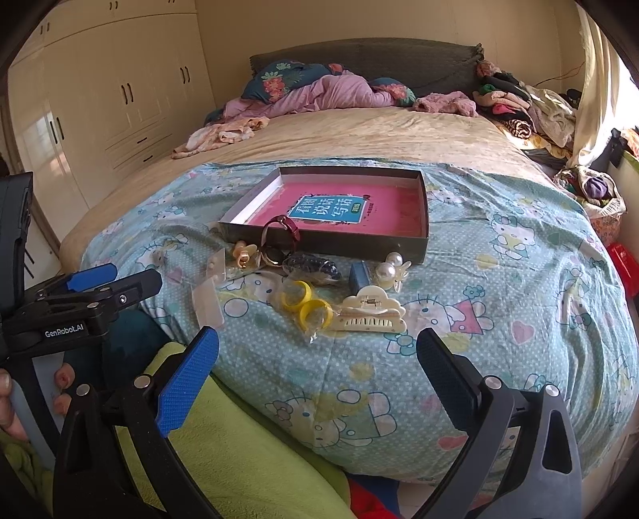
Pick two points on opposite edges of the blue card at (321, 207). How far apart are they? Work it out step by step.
Physical span ~ 12.2 cm
Endpoints: (294, 206), (363, 210)
Span in the image = sqrt((363 - 294)**2 + (210 - 206)**2) = 69 px
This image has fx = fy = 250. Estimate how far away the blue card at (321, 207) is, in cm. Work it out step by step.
Depth = focal length * physical span / span in the image = 250 * 12.2 / 69 = 44.2 cm
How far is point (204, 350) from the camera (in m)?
0.10
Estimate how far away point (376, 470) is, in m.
0.20
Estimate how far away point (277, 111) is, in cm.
140.8
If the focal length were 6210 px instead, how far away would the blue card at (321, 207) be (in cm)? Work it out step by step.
Depth = focal length * physical span / span in the image = 6210 * 12.2 / 69 = 1098.0 cm
